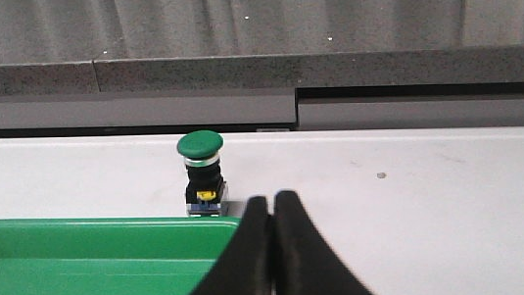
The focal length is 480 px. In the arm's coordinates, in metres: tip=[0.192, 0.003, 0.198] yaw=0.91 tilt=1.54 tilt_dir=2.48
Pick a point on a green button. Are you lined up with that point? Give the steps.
Green button: pixel (200, 144)
Going straight down, the gripper lands: below the image
Offset right in the image ≈ -0.068 m
Offset up in the image ≈ 0.257 m
Image right, in the arm's axes = (cos(yaw), sin(yaw)) = (cos(0.91), sin(0.91)) = (0.614, 0.790)
Image up, in the arm's axes = (-sin(yaw), cos(yaw)) = (-0.790, 0.614)
Move = offset right · image right + offset up · image up = -0.068 · (0.614, 0.790) + 0.257 · (-0.790, 0.614) = (-0.245, 0.104) m
Goal = tip + move = (0.192, 0.003) + (-0.245, 0.104) = (-0.053, 0.107) m
Distance to move = √((-0.245)² + 0.104²) = 0.266 m
Lined up (within 0.02 m)? 0.266 ≥ 0.02, so no
